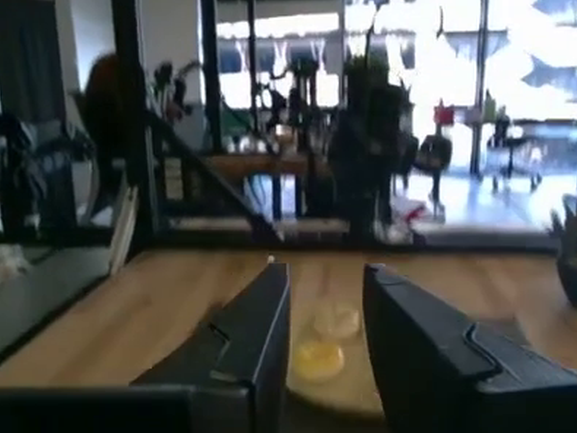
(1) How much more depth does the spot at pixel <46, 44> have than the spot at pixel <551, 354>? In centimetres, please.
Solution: about 291.7 cm
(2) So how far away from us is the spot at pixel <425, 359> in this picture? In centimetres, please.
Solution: about 7.2 cm
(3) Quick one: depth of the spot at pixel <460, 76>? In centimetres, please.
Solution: about 407.1 cm
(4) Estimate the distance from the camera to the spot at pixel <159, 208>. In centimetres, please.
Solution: about 81.6 cm
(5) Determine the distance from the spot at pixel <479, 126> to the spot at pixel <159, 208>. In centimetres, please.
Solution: about 388.4 cm
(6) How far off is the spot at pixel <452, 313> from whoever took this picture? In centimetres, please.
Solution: about 8.0 cm
